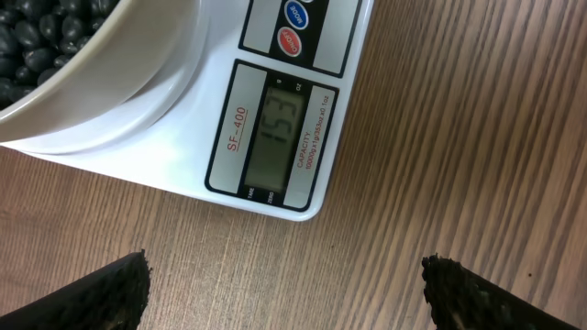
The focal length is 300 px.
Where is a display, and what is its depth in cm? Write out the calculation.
Pixel: (282, 114)
Opposite edges: (263, 188), (288, 91)
Apparent size = √((288 − 263)² + (188 − 91)²) = 100 px
Physical size ≈ 5.1 cm
Depth = focal length × physical size ÷ apparent size = 300 × 5.1 ÷ 100 = 15.3 cm
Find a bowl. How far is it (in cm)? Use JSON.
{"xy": [119, 60], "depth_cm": 8.1}
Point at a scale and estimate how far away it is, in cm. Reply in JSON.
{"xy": [223, 136], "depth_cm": 15.1}
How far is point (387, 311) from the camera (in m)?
0.18
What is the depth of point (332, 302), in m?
0.18
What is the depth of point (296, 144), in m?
0.15
